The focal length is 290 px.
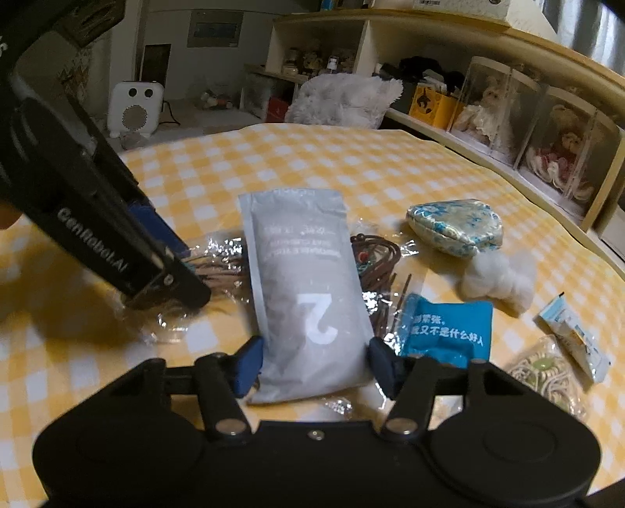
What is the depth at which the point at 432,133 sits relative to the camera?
561mm

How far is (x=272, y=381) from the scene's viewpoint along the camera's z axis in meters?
0.126

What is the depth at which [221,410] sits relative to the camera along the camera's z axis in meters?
0.061

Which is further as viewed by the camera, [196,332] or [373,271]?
[373,271]

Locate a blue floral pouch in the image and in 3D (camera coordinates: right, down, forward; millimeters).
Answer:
[454, 224], at (111, -38, 217)

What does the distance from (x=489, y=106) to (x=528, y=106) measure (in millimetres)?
96

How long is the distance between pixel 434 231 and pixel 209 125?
1317mm

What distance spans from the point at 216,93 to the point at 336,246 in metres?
1.981

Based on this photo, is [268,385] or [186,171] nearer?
[268,385]

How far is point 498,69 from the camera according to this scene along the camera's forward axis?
41.0cm

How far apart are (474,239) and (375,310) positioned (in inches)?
3.97

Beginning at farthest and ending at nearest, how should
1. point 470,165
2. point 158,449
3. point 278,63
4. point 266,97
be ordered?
1. point 266,97
2. point 278,63
3. point 470,165
4. point 158,449

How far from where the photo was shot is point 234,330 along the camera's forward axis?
0.171m

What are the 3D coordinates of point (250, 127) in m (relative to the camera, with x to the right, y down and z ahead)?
(-0.099, -0.207, 0.374)

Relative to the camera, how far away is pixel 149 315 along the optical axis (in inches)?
6.27

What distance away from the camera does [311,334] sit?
0.428 feet

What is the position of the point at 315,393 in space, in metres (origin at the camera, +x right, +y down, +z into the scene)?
(-0.002, 0.056, 0.125)

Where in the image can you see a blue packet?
(445, 331)

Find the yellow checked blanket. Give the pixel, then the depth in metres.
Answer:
(351, 163), 0.348 metres

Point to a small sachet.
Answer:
[574,340]

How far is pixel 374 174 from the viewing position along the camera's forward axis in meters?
0.337
